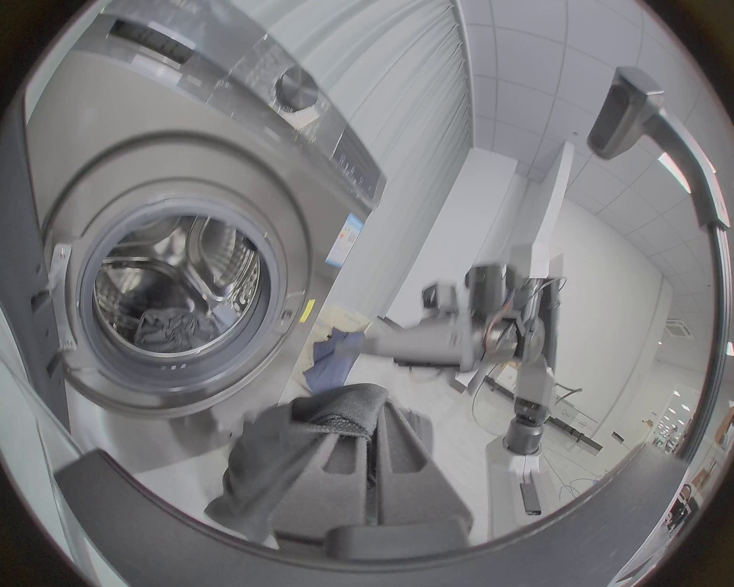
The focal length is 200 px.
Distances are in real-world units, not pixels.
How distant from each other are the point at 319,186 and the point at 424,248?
2395 mm

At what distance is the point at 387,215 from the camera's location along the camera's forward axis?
4.895 ft

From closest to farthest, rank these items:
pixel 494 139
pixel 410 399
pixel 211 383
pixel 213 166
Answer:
pixel 213 166 → pixel 211 383 → pixel 410 399 → pixel 494 139

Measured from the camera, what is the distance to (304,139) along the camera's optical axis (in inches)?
8.83

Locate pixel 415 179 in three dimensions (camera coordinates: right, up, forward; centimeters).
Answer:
(42.0, 98.6, 154.5)

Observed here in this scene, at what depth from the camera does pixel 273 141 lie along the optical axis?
19.9cm

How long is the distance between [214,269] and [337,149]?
0.473 m

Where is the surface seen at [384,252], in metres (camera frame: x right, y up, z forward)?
(0.156, 0.369, 1.759)

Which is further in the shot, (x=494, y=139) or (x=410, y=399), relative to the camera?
(x=494, y=139)

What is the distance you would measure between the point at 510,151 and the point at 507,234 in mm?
1217

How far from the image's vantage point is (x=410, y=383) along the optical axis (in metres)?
1.417

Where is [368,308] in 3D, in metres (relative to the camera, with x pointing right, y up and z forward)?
(0.014, -0.159, 2.133)

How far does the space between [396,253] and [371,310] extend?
27.28 inches

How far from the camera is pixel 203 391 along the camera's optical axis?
28.9 cm

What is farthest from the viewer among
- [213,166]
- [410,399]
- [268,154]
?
[410,399]

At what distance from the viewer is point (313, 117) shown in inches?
8.49

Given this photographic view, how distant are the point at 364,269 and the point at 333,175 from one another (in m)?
1.347

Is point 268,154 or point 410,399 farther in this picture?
point 410,399

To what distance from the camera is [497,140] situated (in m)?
1.964

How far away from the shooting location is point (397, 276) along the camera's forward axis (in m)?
2.320

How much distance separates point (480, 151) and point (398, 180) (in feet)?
6.937

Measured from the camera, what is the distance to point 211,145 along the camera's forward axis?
0.154m

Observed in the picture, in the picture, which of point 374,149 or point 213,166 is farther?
point 374,149
